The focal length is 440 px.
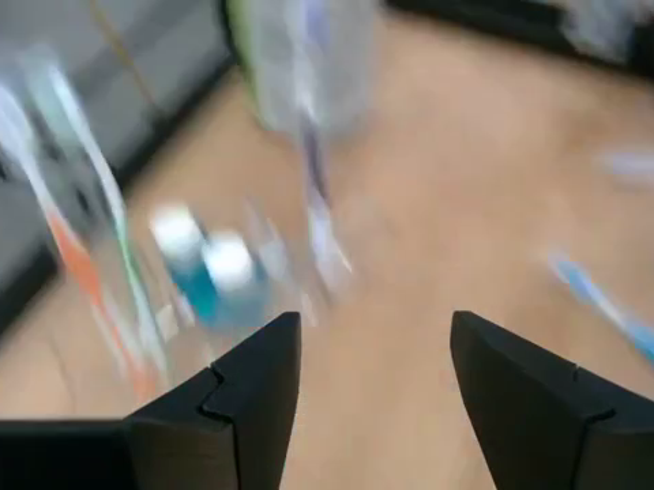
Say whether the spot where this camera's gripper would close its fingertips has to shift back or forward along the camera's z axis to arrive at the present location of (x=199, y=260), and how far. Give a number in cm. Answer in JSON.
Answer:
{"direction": "forward", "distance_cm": 11.6}

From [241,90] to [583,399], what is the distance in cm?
40.8

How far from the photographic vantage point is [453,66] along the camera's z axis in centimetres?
43.4

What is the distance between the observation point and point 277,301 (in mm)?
306

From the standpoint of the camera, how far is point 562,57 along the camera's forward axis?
44.0 cm

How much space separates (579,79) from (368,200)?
258 millimetres

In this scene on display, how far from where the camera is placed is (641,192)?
1.162 feet

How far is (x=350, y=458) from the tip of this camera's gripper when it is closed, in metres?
0.179

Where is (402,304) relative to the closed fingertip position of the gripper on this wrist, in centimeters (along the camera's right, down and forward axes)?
(4.1, 2.1, 19.6)

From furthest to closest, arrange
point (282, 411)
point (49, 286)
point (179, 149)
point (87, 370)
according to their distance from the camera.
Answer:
1. point (179, 149)
2. point (49, 286)
3. point (87, 370)
4. point (282, 411)

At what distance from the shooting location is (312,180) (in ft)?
1.186

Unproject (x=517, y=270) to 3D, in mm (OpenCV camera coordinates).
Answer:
(139, 18, 319)

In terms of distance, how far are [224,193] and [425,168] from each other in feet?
0.547

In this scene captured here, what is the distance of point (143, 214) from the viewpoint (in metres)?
0.345

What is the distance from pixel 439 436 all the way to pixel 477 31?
1.325 feet

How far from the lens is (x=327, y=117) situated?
357 mm

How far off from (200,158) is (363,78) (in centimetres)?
14.9

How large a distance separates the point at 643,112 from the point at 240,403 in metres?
0.478

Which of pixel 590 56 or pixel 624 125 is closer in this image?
pixel 624 125

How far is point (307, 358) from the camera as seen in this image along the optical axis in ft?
0.939

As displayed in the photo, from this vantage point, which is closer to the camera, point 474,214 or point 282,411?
point 282,411

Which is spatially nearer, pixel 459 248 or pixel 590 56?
pixel 459 248

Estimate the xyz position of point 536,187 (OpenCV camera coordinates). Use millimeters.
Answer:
(171, -47, 357)

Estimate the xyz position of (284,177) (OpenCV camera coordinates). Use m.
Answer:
(-0.035, -0.055, 0.363)

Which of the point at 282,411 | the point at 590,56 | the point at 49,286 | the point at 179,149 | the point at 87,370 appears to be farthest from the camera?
the point at 590,56

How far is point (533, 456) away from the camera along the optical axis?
6.9 centimetres

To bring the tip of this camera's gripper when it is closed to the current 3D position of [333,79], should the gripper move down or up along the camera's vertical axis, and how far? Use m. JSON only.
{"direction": "up", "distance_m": 0.142}
